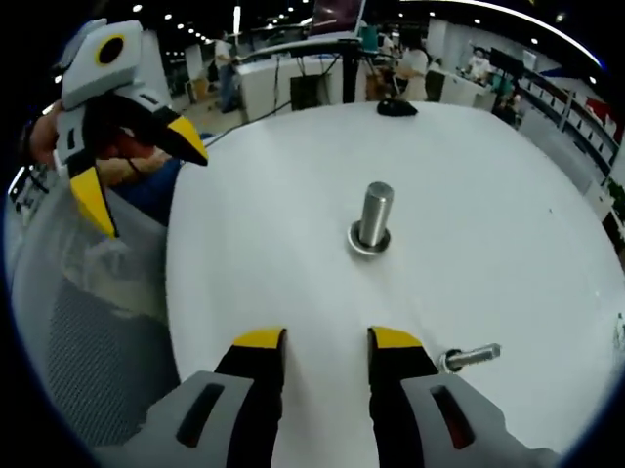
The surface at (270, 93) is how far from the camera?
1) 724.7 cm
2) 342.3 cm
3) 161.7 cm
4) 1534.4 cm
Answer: 3
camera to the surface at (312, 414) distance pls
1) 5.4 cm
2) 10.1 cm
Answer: 2
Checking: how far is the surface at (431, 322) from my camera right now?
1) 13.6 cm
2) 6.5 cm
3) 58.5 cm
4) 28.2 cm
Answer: 1
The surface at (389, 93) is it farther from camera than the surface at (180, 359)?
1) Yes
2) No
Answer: 1
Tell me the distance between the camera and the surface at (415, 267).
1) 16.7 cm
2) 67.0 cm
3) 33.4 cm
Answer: 1
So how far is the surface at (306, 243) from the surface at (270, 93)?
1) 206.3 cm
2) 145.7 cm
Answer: 1
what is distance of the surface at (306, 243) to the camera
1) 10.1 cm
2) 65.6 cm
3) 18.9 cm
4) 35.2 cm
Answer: 3
